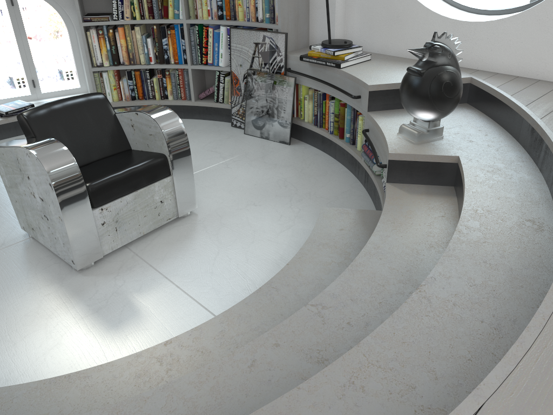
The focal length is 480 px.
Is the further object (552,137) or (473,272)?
(552,137)

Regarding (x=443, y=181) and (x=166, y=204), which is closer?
(x=443, y=181)

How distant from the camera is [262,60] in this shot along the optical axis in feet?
12.9

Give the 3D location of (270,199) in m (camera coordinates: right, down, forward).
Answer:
(-0.04, 0.04, 3.14)

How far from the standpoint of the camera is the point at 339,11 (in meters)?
3.77

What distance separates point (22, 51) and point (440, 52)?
384 cm

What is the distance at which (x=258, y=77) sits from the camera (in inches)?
156

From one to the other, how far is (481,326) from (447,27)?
2.51 m

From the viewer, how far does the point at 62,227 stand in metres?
2.36

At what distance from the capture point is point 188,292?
7.67 feet

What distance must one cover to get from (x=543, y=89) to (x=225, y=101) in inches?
102

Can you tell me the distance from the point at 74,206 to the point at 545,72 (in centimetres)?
283

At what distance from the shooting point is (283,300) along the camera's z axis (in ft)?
6.60

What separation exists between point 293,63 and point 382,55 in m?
0.69

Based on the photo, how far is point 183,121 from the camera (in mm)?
4538

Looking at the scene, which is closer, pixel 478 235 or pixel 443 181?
pixel 478 235

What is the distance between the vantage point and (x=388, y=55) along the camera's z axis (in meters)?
3.68

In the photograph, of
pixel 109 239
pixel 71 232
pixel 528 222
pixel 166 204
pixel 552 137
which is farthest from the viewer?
pixel 166 204

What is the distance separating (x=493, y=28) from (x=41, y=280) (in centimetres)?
306

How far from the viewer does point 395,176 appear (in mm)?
2532

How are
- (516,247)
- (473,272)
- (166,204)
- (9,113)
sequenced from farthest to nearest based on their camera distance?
(9,113) → (166,204) → (516,247) → (473,272)

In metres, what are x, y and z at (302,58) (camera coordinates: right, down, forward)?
(0.19, -1.00, 3.56)

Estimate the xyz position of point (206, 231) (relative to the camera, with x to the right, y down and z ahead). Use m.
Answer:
(-0.41, 0.22, 2.82)
